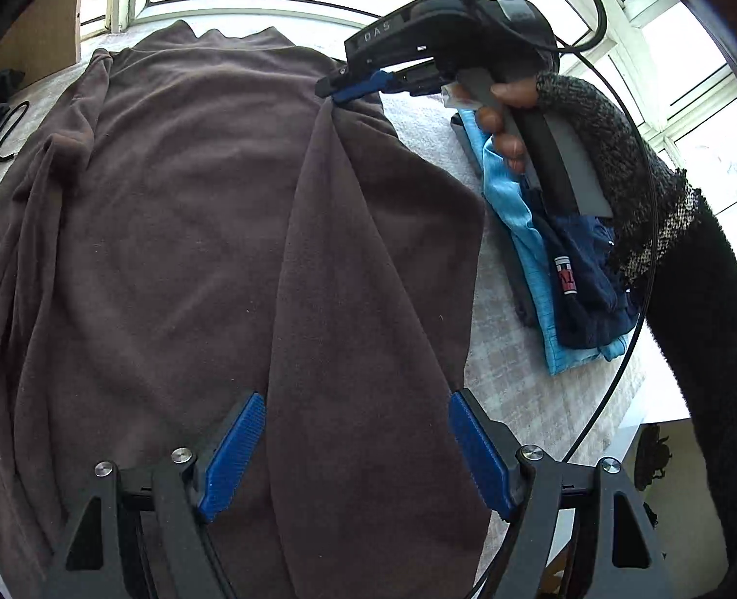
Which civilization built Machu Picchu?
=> Machu Picchu was built by the Inca.
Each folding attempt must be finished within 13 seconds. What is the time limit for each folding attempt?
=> Each folding attempt must be finished within 13 seconds.
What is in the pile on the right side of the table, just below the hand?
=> Folded clothes
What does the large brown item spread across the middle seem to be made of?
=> Soft fabric, possibly fleece
What's the depth to the light blue garment at pixel (x=522, y=235)? Report lengths in mm.
=> 220 millimeters.
Now find how far the light blue garment at pixel (x=522, y=235) is from the navy garment at pixel (x=585, y=284). Report lengths in mm.
=> 67 millimeters.
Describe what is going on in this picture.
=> A person uses a hand-held gripper to pinch a large brown cloth spread on a table, with a small pile of folded clothes beside it and another gripper's jaws in the foreground.
